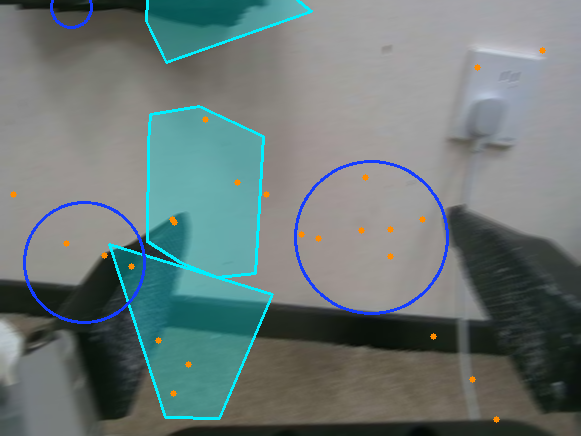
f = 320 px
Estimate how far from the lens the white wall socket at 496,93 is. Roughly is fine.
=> 38 cm
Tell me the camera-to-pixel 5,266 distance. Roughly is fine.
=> 53 cm
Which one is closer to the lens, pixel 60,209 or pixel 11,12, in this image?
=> pixel 11,12
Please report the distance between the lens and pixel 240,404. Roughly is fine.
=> 46 cm
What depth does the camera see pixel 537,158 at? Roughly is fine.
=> 42 cm
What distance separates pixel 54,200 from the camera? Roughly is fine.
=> 48 cm
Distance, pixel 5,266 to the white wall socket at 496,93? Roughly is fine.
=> 77 cm
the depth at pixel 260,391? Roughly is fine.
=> 48 cm
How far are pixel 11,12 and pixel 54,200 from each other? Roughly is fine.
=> 20 cm
